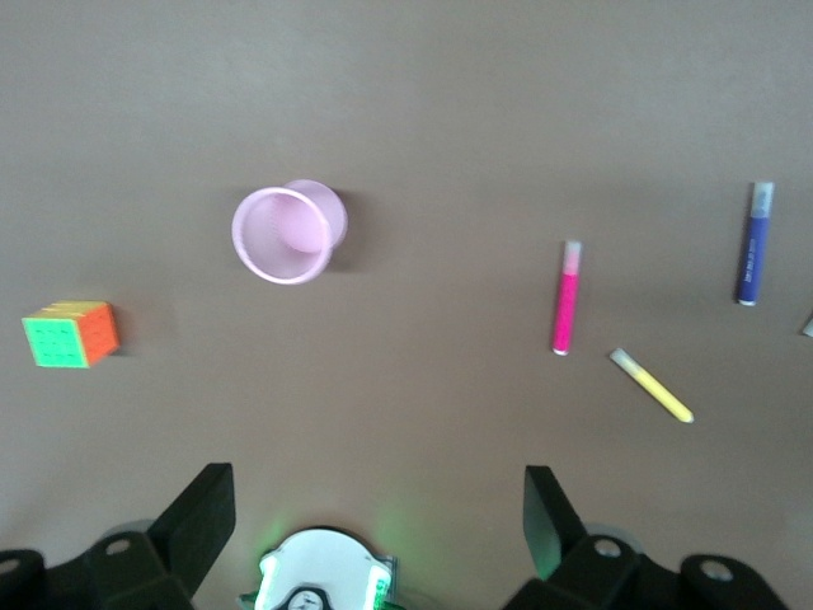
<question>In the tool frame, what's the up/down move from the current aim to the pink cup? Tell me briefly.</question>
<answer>That's 11.9 centimetres up, gripper frame.</answer>
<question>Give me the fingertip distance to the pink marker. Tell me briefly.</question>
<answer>That's about 42.9 centimetres.</answer>
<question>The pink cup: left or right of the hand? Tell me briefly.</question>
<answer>Left!</answer>
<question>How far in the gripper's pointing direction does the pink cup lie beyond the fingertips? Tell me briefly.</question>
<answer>Estimated 39.1 centimetres.</answer>
